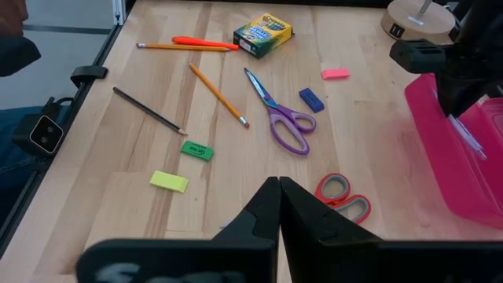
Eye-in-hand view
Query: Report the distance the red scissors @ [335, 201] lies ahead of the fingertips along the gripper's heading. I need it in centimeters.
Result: 19.0 centimeters
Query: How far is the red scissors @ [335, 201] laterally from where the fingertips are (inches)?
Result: 3.9 inches right
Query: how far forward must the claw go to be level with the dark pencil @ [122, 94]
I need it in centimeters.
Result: 34.0 centimeters
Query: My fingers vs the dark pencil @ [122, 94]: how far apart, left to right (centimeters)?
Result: 23.3 centimeters left
